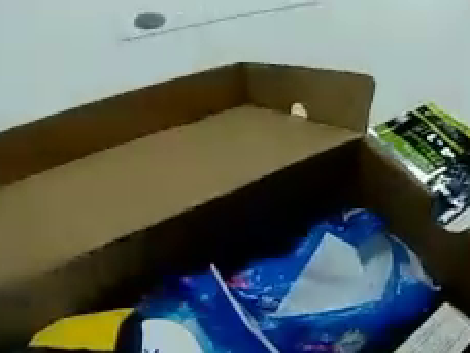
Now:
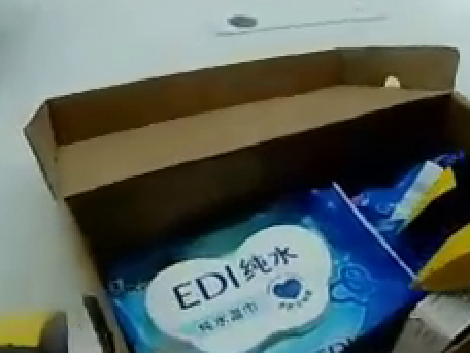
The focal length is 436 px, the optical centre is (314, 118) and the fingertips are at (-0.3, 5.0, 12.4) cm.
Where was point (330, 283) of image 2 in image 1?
out of view
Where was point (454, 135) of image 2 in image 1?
[366, 184]
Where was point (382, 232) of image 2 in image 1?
[265, 330]
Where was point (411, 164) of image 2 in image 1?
[316, 220]
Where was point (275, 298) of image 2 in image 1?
out of view
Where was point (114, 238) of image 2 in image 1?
out of view
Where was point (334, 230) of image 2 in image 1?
[213, 324]
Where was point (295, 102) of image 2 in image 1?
[190, 133]
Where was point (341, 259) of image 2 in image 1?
out of view
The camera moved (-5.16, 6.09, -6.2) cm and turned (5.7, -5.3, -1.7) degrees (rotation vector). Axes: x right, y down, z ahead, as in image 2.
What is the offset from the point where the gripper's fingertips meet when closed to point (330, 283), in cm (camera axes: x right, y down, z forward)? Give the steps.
In image 1: out of view, so can't triangulate
Depth by eye ~ 23.5 cm
Right of the camera ~ 0.9 cm
Down from the camera ~ 9.4 cm
Offset = (right, down, depth) - fingertips = (0.9, 9.4, 23.5) - (-0.3, 5.0, 12.4) = (1.2, 4.4, 11.1) cm
Between the fingers? no
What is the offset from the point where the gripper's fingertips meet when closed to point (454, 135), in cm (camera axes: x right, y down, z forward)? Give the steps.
In image 1: (366, 184)
Lens distortion: small
With the camera's turn undone = (366, 184) rotated by (-5.7, 5.3, 1.7) degrees = (406, 233)
Parallax in y = 233 - 135 = 98 px
Pixels from centre = 233 - 118 = 115 px
Depth = (focal length * move down - pixels from centre * move ahead) / parallax = (436 * 6.09 - 115 * (-6.2)) / 98 = (2655.24 - (-713)) / 98 = 3368.24 / 98 = 34.4 cm
Right of the camera ~ 11.5 cm
Down from the camera ~ 1.4 cm
Offset = (right, down, depth) - fingertips = (11.5, 1.4, 34.4) - (-0.3, 5.0, 12.4) = (11.8, -3.6, 22.0) cm
Between the fingers? no
